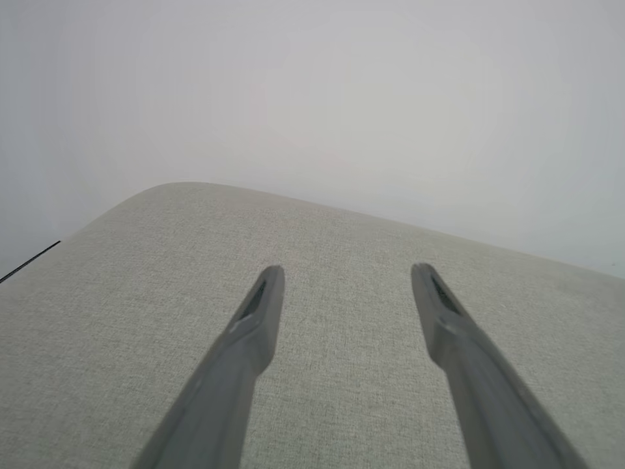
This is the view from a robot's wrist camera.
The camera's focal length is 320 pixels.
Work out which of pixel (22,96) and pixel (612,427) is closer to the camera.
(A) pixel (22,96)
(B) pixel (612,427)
(B) pixel (612,427)
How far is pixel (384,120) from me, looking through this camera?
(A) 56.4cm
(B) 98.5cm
(A) 56.4cm
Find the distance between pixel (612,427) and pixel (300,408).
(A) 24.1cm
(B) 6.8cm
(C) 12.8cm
(A) 24.1cm
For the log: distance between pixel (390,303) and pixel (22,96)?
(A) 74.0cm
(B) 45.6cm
(A) 74.0cm
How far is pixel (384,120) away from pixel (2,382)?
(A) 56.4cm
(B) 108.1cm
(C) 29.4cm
(A) 56.4cm
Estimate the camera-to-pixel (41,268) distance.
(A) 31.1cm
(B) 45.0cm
(A) 31.1cm
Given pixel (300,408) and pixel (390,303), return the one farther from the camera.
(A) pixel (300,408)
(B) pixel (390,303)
(B) pixel (390,303)
